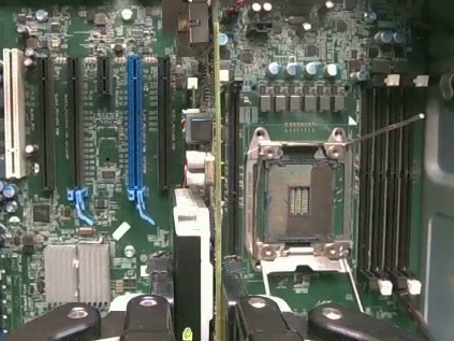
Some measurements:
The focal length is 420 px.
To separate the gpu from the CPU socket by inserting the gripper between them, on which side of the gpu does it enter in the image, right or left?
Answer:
Right.
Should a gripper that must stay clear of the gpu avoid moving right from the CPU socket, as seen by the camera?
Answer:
No.
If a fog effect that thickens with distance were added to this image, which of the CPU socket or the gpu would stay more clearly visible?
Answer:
The gpu.
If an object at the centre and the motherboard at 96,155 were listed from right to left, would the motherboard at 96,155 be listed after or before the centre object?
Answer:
After.
